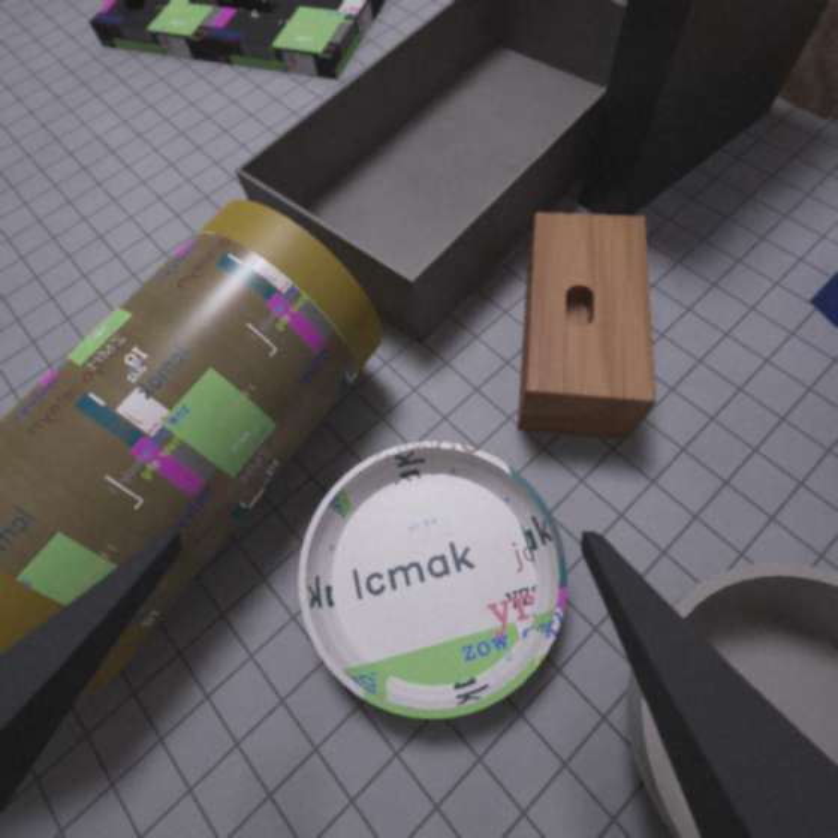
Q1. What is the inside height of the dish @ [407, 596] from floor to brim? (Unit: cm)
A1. 1.2 cm

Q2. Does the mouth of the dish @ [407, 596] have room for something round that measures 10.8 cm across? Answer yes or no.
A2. no

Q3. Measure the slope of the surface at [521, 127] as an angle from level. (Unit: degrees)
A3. 0 degrees

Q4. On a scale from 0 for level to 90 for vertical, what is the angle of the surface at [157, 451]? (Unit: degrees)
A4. 38 degrees

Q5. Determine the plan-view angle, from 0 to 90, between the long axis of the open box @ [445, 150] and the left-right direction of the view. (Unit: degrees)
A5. 50 degrees

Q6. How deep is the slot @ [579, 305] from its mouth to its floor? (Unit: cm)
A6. 0.9 cm

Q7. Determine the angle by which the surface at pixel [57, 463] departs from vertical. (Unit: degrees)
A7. 75 degrees

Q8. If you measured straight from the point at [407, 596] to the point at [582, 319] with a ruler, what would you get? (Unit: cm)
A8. 11.2 cm

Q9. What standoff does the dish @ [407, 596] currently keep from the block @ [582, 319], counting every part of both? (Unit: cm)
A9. 1.9 cm

